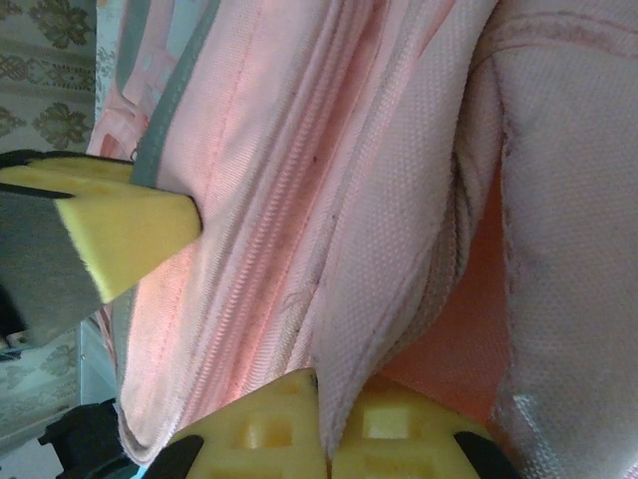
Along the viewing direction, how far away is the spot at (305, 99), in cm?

Looks like 10.2cm.

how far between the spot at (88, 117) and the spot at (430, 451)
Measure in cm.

Around 68.8cm, point to point.

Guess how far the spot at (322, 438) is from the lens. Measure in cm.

Its depth is about 6.1cm.

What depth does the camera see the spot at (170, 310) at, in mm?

The depth is 141mm.

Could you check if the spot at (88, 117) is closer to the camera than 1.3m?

yes

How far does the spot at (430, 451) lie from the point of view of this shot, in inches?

That's 2.3in.

